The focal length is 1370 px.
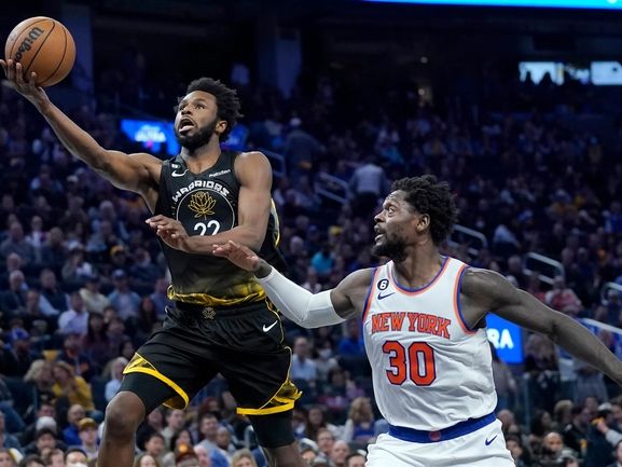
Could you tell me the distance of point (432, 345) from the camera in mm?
6702

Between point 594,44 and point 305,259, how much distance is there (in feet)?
60.7

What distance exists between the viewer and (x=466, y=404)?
6729 mm

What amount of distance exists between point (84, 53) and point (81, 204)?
8545 mm

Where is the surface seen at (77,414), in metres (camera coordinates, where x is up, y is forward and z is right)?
(-1.69, 12.81, -2.18)

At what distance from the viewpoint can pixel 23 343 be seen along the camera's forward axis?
14.0 meters

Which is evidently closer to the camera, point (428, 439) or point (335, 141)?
point (428, 439)

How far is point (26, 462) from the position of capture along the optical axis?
1091 cm

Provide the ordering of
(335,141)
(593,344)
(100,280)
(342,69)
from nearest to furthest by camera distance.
(593,344)
(100,280)
(335,141)
(342,69)

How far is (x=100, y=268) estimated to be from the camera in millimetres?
17135

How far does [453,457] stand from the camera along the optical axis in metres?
6.63

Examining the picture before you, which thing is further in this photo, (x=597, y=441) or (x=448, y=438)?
(x=597, y=441)

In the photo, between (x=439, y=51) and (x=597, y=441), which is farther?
(x=439, y=51)

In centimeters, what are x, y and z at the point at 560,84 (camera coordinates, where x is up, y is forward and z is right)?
(356, 3251, 595)

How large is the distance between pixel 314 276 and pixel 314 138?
8.26 meters

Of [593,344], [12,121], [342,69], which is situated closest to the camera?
[593,344]

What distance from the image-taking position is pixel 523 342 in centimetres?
1737

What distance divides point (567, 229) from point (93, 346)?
11.5 m

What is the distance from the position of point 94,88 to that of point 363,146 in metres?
5.16

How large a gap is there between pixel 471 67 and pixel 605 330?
17.0 metres

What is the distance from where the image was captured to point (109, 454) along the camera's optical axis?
277 inches

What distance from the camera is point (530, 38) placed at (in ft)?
112

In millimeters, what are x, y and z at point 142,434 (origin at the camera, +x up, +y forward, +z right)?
(-1902, 13006, -1594)
